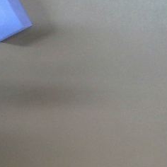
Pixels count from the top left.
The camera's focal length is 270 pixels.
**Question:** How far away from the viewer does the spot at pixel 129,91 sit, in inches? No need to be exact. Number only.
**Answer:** 18

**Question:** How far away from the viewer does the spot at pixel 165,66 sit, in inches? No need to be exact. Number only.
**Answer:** 17

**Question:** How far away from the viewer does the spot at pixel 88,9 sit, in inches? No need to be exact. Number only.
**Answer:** 17

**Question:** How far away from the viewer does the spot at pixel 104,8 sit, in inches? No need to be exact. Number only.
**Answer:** 16

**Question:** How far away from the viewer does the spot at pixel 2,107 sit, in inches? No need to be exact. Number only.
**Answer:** 19

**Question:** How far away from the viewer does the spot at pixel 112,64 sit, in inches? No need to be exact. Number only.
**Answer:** 17

